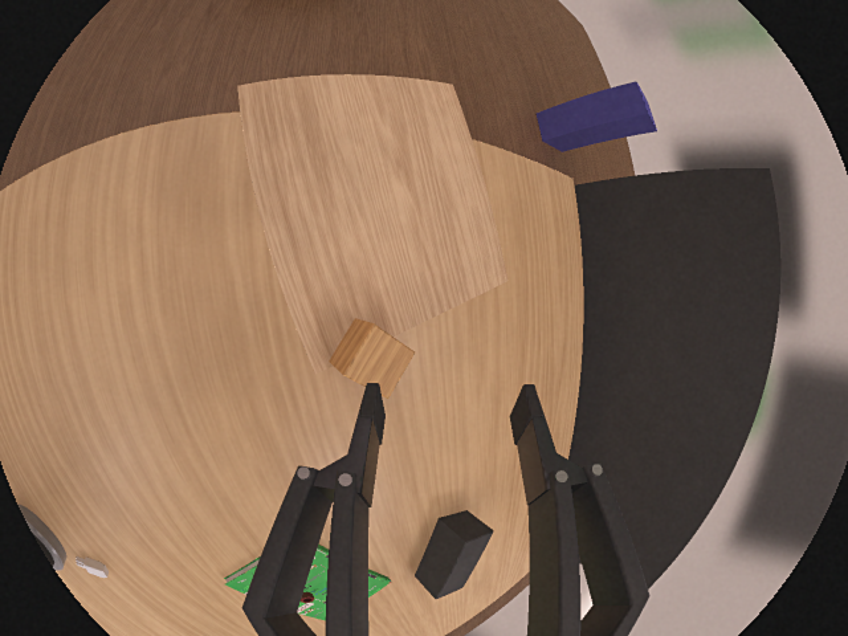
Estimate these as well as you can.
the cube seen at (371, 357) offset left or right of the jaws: Left 4.9 cm
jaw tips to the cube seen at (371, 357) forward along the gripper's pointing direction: 5.9 cm
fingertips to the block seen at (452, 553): 30.0 cm
